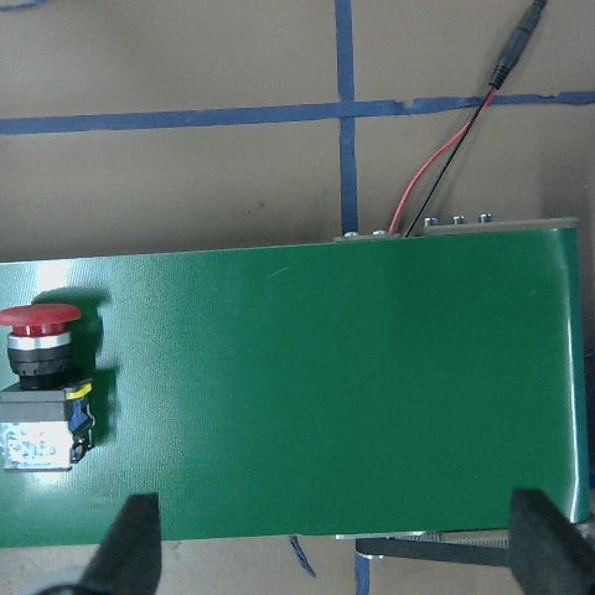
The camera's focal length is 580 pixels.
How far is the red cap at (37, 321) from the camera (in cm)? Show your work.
Real size ≈ 1.7 cm
Edges: (37, 304), (37, 336)
Apparent size = 336 − 304 = 32 px
Depth = focal length × real size ÷ apparent size = 580 × 1.7 ÷ 32 = 30.8 cm
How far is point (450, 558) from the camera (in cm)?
30.8
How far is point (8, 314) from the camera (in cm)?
28.4
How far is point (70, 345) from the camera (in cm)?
29.8
